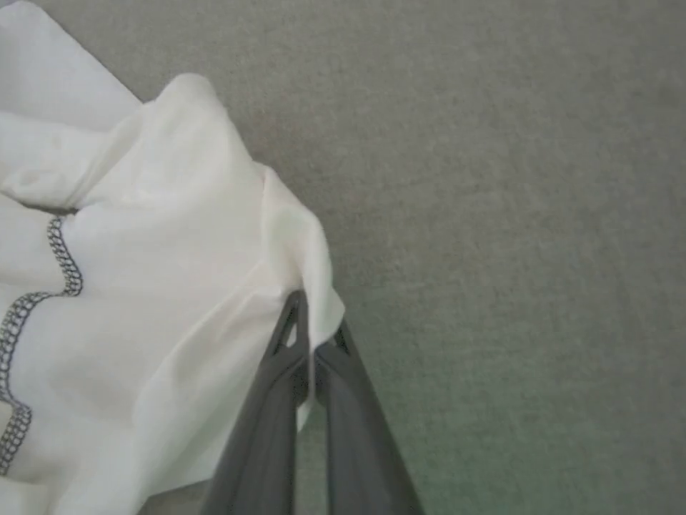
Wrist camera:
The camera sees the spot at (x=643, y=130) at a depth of 147 mm.
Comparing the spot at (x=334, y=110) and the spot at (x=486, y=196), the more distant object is the spot at (x=334, y=110).
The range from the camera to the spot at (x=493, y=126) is 157 mm.
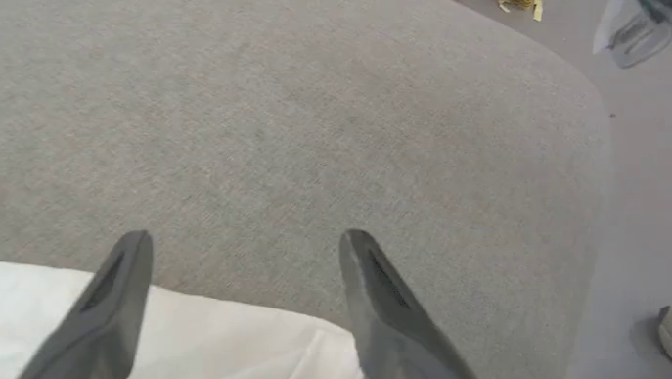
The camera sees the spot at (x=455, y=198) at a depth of 286 mm.
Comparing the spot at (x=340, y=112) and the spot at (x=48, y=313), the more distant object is the spot at (x=340, y=112).
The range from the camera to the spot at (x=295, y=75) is 330 mm.
